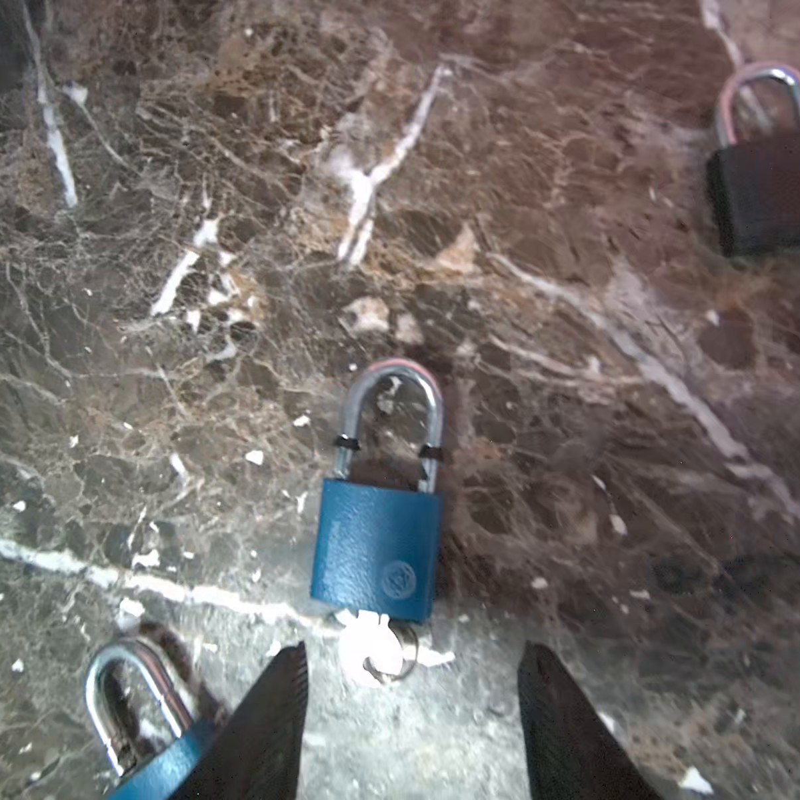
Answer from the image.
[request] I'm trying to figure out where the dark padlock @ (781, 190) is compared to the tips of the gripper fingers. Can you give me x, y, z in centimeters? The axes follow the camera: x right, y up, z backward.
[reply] (10.4, 10.9, -2.9)
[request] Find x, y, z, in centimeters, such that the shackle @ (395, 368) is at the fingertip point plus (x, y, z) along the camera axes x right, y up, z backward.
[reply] (-0.3, 6.4, -4.7)
